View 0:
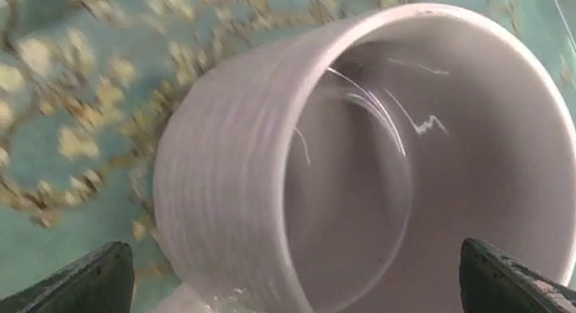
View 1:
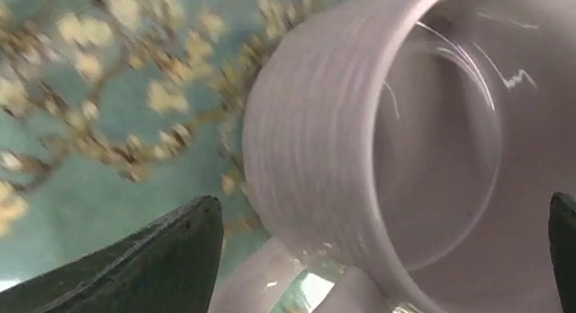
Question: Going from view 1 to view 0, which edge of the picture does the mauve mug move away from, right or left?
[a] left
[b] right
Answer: b

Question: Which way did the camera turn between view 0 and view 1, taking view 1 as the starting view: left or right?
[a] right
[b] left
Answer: a

